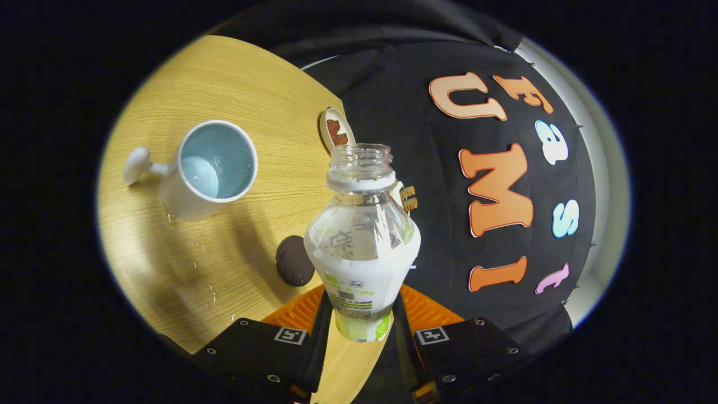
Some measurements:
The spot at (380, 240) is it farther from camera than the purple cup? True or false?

I don't see any purple cup in this image.

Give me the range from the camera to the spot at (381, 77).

Roughly 590 mm.

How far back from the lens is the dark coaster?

The dark coaster sits about 282 mm away.

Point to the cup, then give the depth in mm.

(210, 168), 150 mm

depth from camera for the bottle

Roughly 77 mm from the viewpoint.

